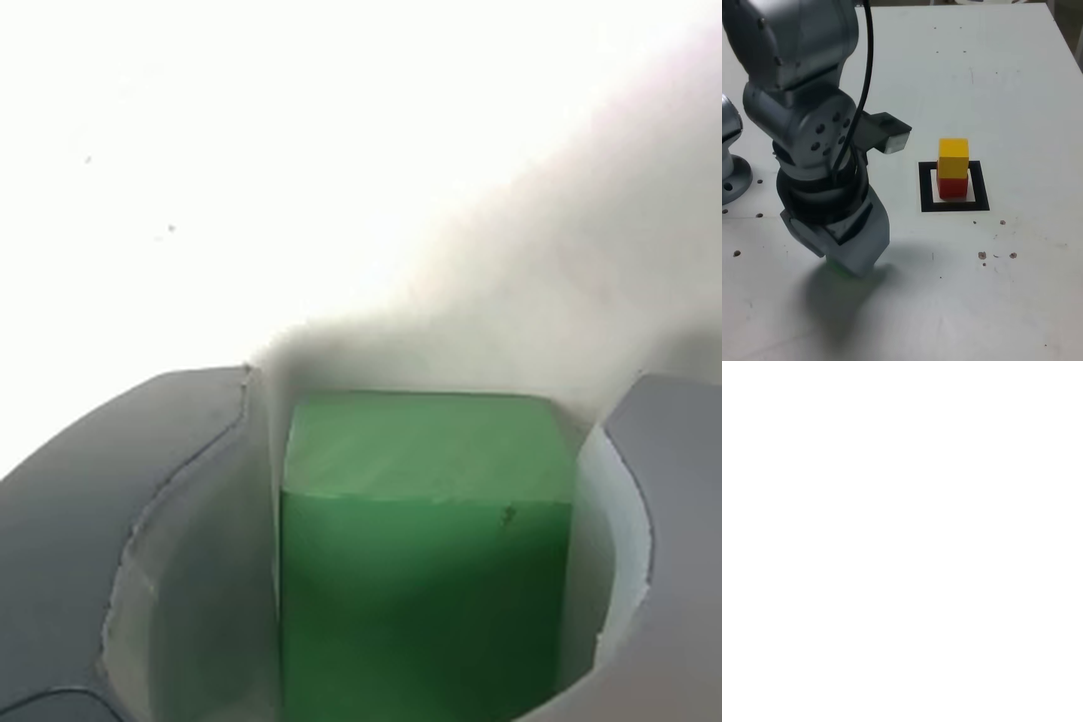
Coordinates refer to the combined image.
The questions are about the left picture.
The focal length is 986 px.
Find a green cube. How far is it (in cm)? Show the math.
Pixel: (424, 572)
Endpoints: (279, 562), (564, 575)
Span in pixels = √((564 - 279)² + (575 - 562)²) = 285 px
Physical span ≈ 3.5 cm
Distance = focal length · physical span / span in pixels = 986 · 3.5 / 285 = 12.1 cm
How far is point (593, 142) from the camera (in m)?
0.146
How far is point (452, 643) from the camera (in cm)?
12.4
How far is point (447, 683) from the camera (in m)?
0.126
